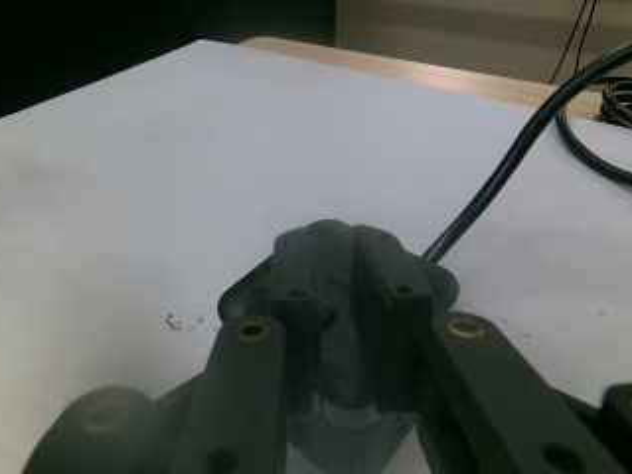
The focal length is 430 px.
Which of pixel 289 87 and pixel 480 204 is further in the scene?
pixel 289 87

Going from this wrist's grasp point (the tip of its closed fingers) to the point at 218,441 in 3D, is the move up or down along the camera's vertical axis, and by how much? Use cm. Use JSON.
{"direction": "down", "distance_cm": 1.7}

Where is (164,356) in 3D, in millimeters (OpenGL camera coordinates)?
(-67, -53, -188)

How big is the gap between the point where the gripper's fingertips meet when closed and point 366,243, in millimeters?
17

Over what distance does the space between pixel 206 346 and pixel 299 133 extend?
0.198 metres

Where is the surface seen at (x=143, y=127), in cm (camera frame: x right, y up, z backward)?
(-15.1, 9.6, -36.7)

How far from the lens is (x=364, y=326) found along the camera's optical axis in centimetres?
9.1

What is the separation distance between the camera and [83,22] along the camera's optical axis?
636 mm

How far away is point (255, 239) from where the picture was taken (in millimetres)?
244

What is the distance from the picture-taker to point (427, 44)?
148.1 centimetres

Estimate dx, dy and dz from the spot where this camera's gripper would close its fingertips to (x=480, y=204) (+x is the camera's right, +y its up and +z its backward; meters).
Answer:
(0.069, 0.021, -0.079)

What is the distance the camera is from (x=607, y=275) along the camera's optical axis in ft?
0.677

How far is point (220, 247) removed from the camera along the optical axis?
0.790 ft

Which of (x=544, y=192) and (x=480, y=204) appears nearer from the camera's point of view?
(x=480, y=204)

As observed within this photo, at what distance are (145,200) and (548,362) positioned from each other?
0.245m

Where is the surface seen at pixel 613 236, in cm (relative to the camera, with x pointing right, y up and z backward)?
(15.1, 0.0, -22.6)

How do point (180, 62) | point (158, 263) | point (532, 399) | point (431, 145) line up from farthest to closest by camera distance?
point (180, 62) → point (431, 145) → point (158, 263) → point (532, 399)

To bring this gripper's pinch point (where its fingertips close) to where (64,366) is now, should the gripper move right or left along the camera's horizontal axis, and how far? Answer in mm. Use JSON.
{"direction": "left", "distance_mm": 117}

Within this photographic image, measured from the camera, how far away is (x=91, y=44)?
0.654 m

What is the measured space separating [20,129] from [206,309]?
316 mm

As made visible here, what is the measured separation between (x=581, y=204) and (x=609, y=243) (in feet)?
0.107

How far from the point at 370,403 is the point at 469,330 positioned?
0.029m

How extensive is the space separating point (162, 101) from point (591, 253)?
36.8 cm

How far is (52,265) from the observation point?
239mm

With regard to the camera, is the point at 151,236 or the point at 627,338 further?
the point at 151,236

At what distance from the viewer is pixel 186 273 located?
0.227 metres

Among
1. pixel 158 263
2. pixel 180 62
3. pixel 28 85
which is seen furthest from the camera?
pixel 28 85
